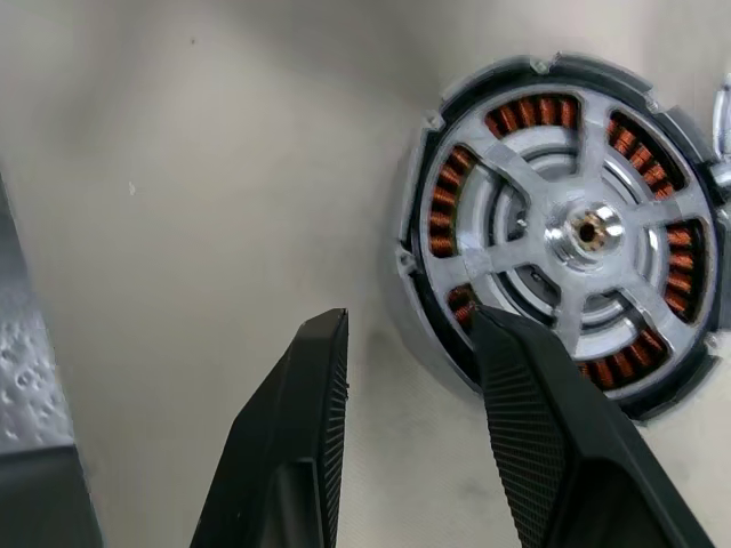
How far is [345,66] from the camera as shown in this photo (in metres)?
0.131

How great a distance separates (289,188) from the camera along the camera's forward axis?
0.402 ft

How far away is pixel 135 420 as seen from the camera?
10.7 cm

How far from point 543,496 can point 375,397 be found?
5.3 cm

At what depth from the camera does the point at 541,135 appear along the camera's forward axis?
0.360ft

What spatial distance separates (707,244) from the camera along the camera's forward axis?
4.58 inches

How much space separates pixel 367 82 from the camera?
0.431ft

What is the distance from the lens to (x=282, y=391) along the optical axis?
0.219ft

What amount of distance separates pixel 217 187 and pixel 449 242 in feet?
0.204

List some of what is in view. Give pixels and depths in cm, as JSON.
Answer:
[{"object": "spoked wheel", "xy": [578, 234], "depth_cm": 10.5}]

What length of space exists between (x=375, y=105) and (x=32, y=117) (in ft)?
0.295

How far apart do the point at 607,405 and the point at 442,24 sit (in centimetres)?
12.5

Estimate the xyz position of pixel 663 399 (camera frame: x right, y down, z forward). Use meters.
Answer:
(0.074, 0.030, 0.109)

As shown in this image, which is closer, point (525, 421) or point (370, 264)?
point (525, 421)

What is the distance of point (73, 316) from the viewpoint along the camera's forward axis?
0.357 feet

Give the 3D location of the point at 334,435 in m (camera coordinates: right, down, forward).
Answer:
(-0.004, 0.024, 0.069)

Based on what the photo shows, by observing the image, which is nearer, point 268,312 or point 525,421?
point 525,421

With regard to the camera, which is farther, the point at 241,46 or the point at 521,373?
the point at 241,46
